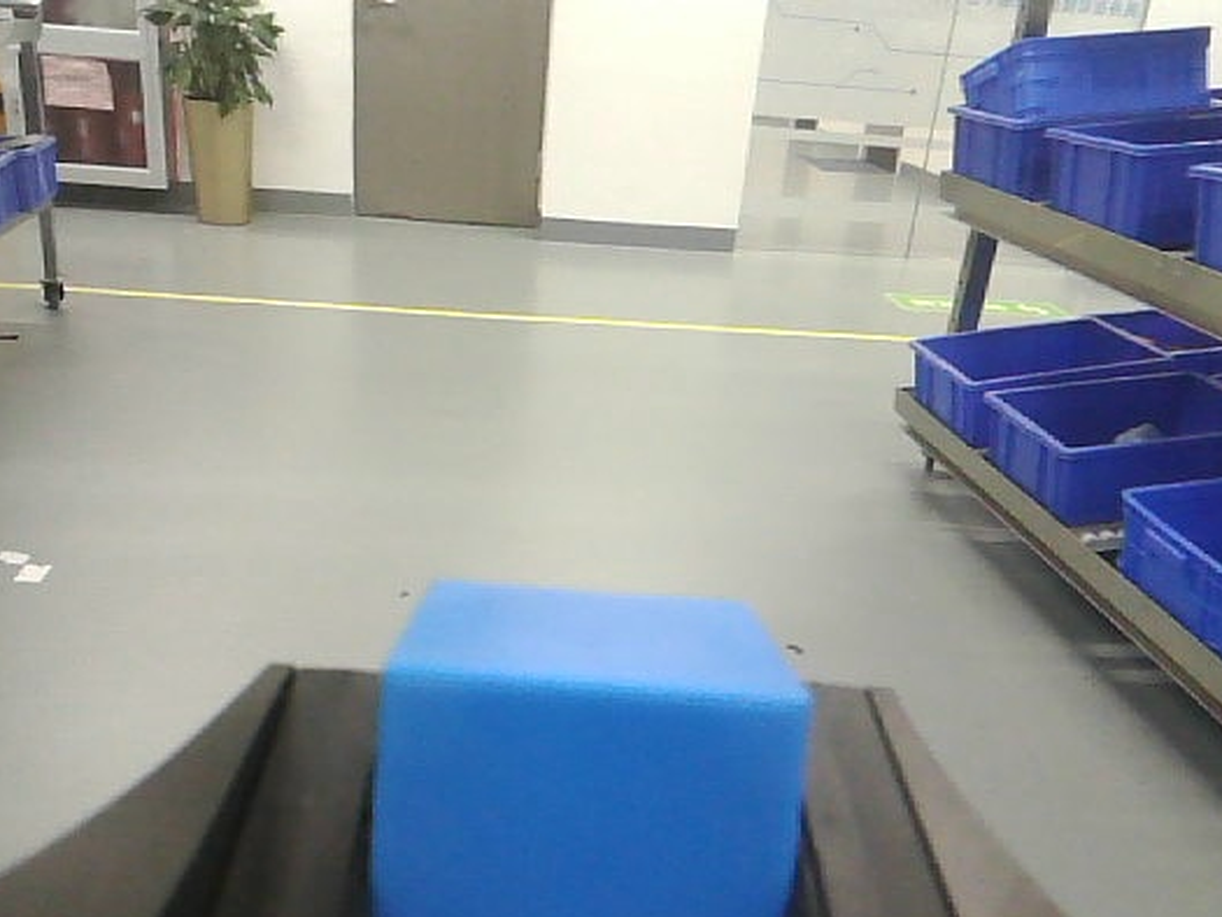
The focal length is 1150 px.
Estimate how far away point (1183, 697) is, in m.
2.00
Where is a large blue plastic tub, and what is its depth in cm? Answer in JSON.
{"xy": [1053, 448], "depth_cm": 209.2}
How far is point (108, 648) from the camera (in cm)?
191.1
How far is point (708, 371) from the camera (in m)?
3.52
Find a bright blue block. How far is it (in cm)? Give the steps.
Location: (587, 792)
Opposite edges: (375, 822), (793, 850)
Size in pixels = √((793 - 375)² + (850 - 822)²) = 419 px
Real size ≈ 3.3 cm
Depth = focal length × real size / size in pixels = 1150 × 3.3 / 419 = 9.1 cm
